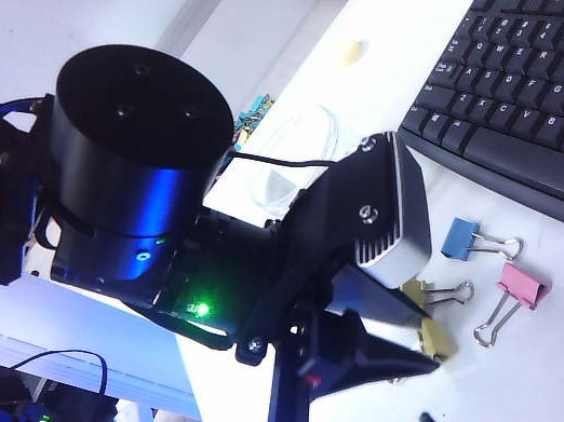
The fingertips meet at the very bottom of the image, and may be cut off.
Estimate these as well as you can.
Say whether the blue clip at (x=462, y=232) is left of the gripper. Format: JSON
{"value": false}
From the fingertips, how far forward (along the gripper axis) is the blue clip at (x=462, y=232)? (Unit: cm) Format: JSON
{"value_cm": 21.2}
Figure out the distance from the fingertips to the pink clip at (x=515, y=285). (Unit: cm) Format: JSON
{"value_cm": 21.9}
